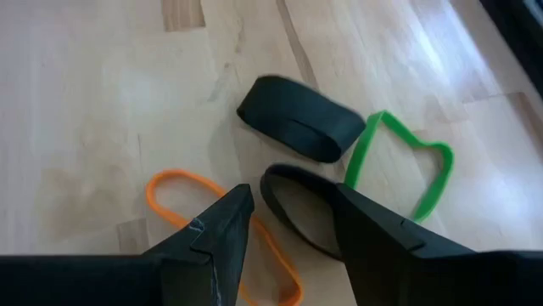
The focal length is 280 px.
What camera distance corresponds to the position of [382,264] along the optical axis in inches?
2.74

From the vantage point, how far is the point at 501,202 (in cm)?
13.5

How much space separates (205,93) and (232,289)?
0.304 ft

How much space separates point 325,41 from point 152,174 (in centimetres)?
11.7

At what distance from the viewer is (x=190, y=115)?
13.2 cm

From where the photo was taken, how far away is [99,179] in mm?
117

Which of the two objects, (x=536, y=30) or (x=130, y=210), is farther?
(x=536, y=30)

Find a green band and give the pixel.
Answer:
(407, 170)

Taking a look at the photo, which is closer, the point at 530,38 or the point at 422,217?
the point at 422,217

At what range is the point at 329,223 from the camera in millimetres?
121

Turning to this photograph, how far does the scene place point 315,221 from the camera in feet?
0.395

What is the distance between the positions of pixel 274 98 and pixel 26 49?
0.412ft

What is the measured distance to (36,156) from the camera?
0.383ft

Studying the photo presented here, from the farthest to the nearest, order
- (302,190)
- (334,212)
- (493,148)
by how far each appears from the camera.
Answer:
1. (493,148)
2. (302,190)
3. (334,212)

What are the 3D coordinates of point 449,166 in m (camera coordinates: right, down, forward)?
(0.089, 0.007, 0.135)

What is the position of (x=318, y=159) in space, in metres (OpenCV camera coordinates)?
(0.022, 0.003, 0.125)

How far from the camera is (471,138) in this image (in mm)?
146

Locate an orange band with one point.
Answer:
(174,195)

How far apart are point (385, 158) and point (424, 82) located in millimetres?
56
